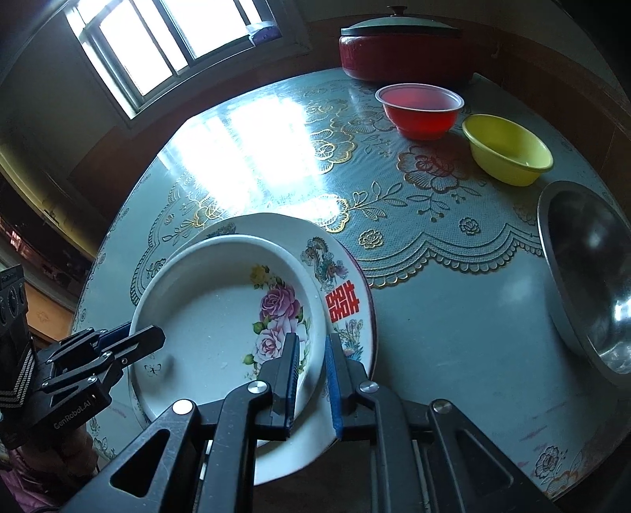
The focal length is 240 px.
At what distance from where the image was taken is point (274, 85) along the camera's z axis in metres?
0.59

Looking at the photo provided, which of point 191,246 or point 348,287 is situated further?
point 191,246

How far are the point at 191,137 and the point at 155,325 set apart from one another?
594 millimetres

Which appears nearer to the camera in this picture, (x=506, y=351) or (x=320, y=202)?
(x=506, y=351)

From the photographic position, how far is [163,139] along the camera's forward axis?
1.28 m

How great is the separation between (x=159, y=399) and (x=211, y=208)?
24.6cm

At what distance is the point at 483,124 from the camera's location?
20.6 cm

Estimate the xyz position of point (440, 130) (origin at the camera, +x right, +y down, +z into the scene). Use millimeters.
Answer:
(163, -179, 232)

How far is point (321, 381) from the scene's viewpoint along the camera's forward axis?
0.385ft

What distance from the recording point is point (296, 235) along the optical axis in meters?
0.17

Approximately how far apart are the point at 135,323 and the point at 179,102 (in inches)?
63.06

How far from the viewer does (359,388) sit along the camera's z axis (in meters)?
0.08

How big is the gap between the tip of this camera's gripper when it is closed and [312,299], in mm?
23

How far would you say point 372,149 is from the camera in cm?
27.5

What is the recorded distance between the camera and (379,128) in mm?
300

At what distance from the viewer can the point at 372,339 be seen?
12.1 cm

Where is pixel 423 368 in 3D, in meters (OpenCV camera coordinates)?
(0.077, 0.065, 0.144)

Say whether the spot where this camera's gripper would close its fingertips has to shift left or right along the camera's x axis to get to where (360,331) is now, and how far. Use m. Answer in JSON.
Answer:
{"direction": "right", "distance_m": 0.026}

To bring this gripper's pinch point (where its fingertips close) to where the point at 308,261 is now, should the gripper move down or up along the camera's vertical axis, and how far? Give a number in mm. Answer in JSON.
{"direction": "up", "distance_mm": 45}

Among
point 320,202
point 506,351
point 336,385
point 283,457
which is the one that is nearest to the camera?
point 336,385

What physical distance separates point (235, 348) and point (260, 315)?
0.101 feet

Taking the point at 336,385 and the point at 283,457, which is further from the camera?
the point at 283,457

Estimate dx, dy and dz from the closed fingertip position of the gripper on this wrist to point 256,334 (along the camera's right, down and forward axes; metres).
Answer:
(-0.039, 0.005, 0.032)

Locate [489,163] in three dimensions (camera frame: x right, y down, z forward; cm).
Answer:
(19.3, -11.8, 18.8)

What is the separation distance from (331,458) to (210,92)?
1.64 m

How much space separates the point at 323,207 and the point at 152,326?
19.3 centimetres

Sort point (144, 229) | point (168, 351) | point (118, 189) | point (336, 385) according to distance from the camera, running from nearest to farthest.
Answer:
point (336, 385)
point (168, 351)
point (144, 229)
point (118, 189)
